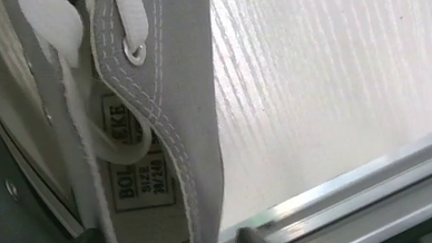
### How far does the hand have to reach forward to get level with the grey canvas low-top sneaker @ (157, 128), in mm? Format: JSON
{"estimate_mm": 14}

### Quick one: lateral offset from the jaws to the grey canvas low-top sneaker @ (157, 128), in mm? Format: JSON Positive means right.
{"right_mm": -3}

